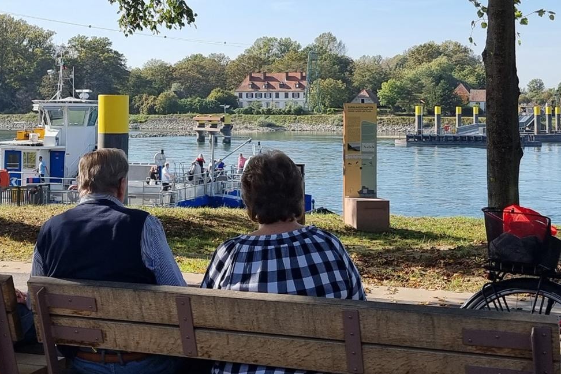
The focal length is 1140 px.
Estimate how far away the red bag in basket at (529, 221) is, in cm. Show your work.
Edges: (501, 216), (557, 233)
Physical span ≈ 21.6 cm
Span in the image = √((557 - 501)² + (233 - 216)²) = 59 px
Distance from the camera = focal length · physical span / span in the image = 1140 · 21.6 / 59 = 417.4 cm
